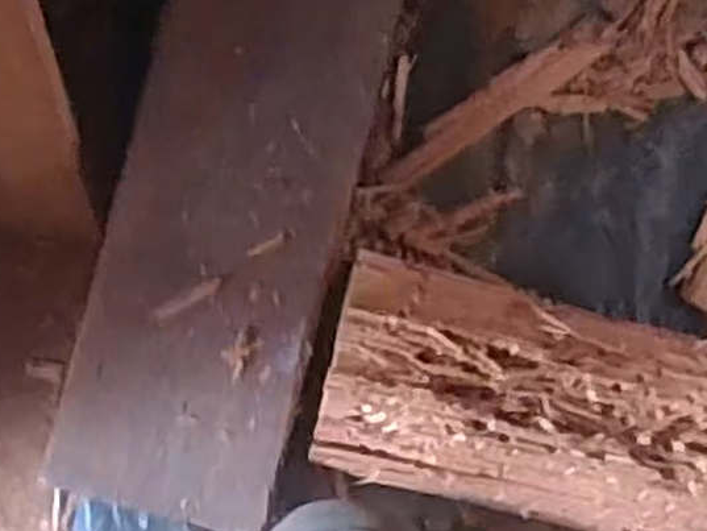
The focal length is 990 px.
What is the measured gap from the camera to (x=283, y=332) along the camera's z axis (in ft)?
1.619

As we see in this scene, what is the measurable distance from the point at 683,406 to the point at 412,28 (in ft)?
0.851

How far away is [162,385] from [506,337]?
0.172 m

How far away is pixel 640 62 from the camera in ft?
1.873

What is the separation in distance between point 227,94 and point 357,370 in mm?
157

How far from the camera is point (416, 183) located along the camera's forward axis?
0.564 metres

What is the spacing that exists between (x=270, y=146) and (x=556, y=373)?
0.183 meters

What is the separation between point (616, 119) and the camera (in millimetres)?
568

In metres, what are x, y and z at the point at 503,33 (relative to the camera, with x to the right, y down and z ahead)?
(0.086, -0.133, 0.576)

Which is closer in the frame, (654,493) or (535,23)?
(654,493)

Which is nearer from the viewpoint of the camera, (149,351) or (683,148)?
(149,351)

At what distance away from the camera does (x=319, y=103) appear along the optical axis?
0.506 m

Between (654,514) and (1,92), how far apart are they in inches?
15.14

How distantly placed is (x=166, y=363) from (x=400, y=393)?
4.64 inches

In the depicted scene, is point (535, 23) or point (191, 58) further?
point (535, 23)

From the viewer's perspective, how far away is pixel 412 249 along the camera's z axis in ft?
1.843

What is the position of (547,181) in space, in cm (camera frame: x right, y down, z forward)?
(10.9, -4.7, 56.5)

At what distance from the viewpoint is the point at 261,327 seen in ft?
1.622

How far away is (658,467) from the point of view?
489 mm

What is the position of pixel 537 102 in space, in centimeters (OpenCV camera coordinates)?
(10.4, -9.2, 56.6)

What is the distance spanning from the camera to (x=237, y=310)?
495 mm
